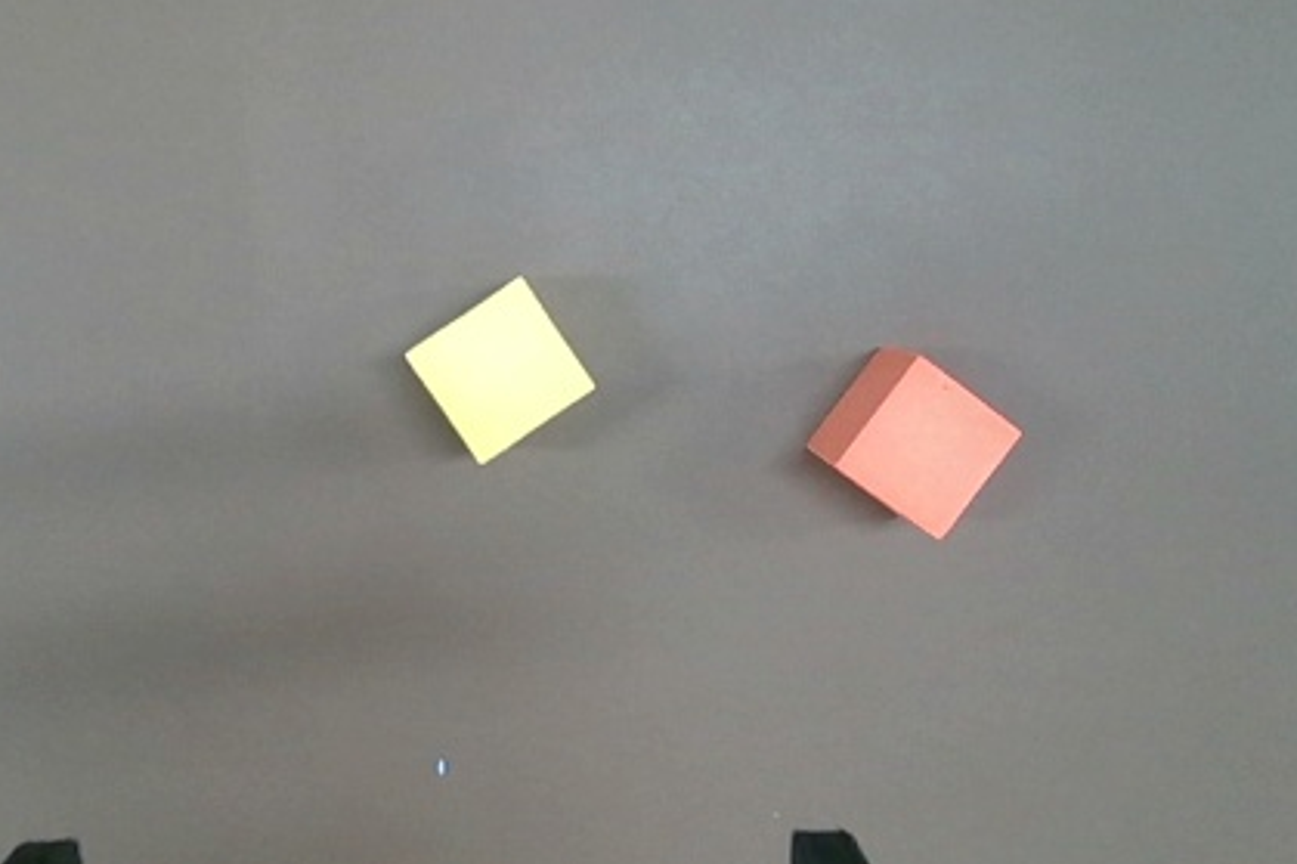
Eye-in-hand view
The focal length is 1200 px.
[request] How wide should I open the fingers to get around the orange cube?
[reply] 7.7 centimetres
[request] distance between the orange cube located at (911, 444) and the loose yellow block located at (499, 366)?
[reply] 18.8 centimetres
